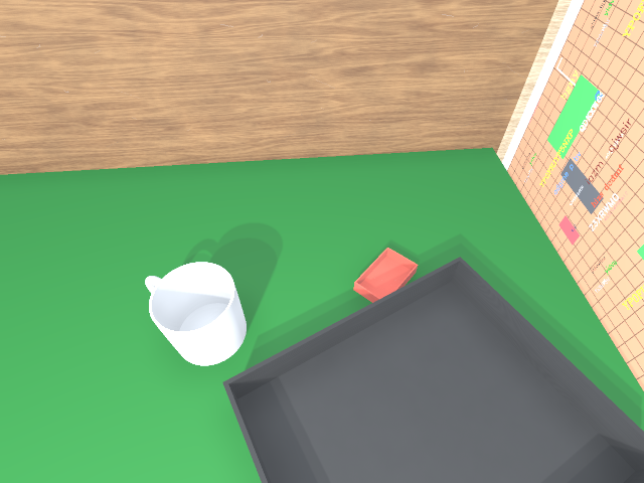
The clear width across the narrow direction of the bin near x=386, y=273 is 0.042 meters.
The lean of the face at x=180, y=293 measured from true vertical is 1 degree.
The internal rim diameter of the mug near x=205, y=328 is 0.079 meters.
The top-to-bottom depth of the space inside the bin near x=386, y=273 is 0.015 meters.
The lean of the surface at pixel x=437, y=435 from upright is 90 degrees.
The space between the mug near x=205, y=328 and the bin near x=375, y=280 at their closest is 0.136 meters.
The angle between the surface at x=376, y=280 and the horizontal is 0 degrees.
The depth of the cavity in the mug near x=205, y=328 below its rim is 0.077 meters.
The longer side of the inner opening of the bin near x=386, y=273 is 0.069 meters.
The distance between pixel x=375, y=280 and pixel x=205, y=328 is 0.219 meters.
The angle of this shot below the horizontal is 49 degrees.
